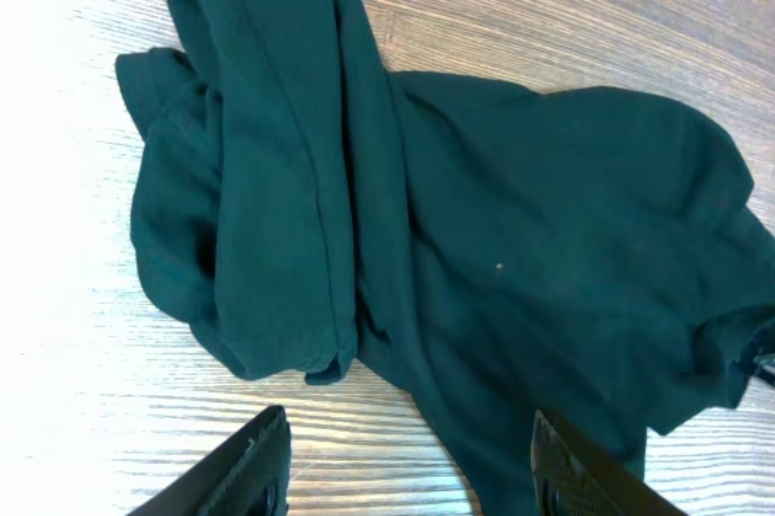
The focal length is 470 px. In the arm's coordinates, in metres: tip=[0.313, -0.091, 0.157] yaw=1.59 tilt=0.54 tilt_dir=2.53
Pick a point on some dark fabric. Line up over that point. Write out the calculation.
Dark fabric: at (474, 231)
Where the gripper would land: (320, 330)
Gap right in the image ~ 0.085 m
Gap up in the image ~ 0.046 m
Image right, in the arm's axes = (cos(yaw), sin(yaw)) = (cos(1.59), sin(1.59)) = (-0.019, 1.000)
Image up, in the arm's axes = (-sin(yaw), cos(yaw)) = (-1.000, -0.019)
Move = gap right * image right + gap up * image up = 0.085 * (-0.019, 1.000) + 0.046 * (-1.000, -0.019) = (-0.048, 0.084) m
New position = tip + move = (0.313, -0.091) + (-0.048, 0.084) = (0.265, -0.007) m
Distance to move = sqrt((-0.048)**2 + 0.084**2) = 0.097 m
Already lined up (within 0.02 m)? 0.097 >= 0.02, so no
